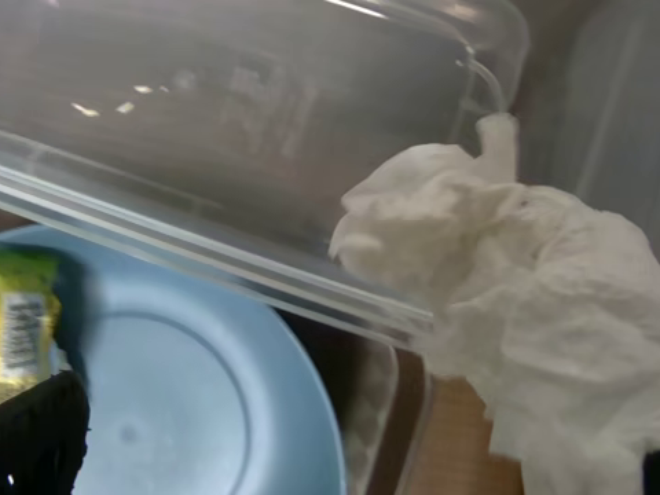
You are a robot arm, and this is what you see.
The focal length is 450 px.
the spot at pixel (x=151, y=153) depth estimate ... 21cm
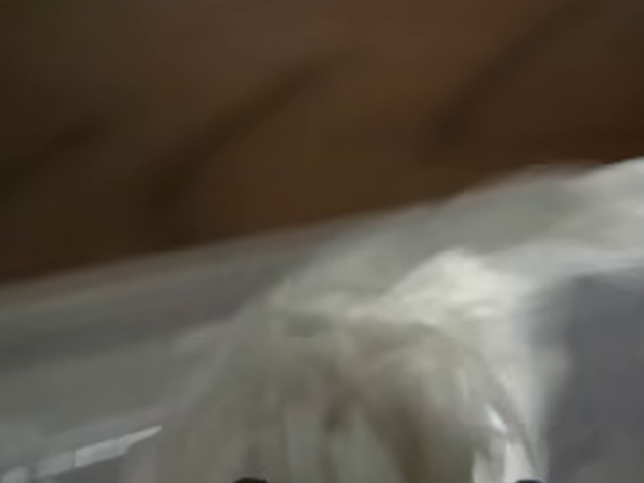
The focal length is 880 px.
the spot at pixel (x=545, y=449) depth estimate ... 26cm
